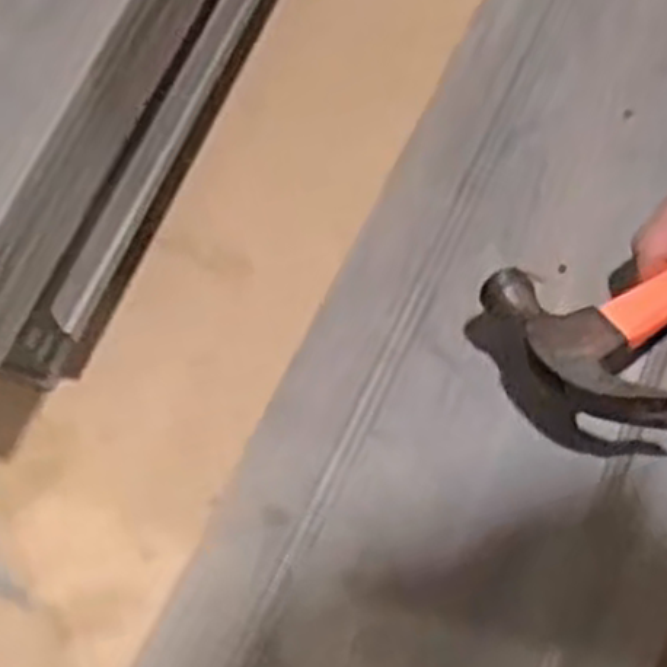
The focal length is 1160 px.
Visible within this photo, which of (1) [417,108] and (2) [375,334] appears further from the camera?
(1) [417,108]

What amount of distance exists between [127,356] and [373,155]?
176 mm

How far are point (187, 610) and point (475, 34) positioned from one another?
1.057 feet

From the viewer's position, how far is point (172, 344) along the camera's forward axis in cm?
57.8

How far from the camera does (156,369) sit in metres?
0.57

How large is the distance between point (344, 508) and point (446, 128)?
0.652 ft

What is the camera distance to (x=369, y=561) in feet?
1.63

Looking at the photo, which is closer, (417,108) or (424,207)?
(424,207)

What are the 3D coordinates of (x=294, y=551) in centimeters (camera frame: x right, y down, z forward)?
(-1.6, 9.2, 49.7)

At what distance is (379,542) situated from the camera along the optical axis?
499 mm

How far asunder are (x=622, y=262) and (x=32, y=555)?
30.4 centimetres

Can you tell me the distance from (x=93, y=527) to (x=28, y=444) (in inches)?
2.15

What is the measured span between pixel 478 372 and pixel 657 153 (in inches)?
5.98

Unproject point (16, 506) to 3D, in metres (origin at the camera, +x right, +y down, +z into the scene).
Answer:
(-0.142, 0.077, 0.534)

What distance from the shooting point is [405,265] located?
1.802 ft

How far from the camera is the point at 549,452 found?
1.672 ft

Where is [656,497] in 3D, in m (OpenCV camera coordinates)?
(0.139, 0.070, 0.491)

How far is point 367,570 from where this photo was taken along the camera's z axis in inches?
19.47

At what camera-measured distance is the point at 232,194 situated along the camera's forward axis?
23.99 inches

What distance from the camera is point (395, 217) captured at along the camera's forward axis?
0.56 m
